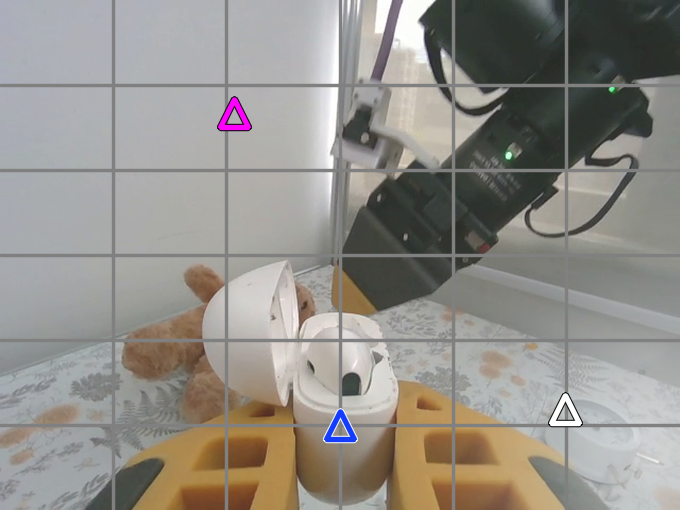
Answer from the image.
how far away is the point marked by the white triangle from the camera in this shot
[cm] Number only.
46.3
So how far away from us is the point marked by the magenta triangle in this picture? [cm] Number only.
76.9
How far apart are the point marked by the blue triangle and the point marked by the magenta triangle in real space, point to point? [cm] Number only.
77.8
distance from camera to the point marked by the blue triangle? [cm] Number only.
7.2
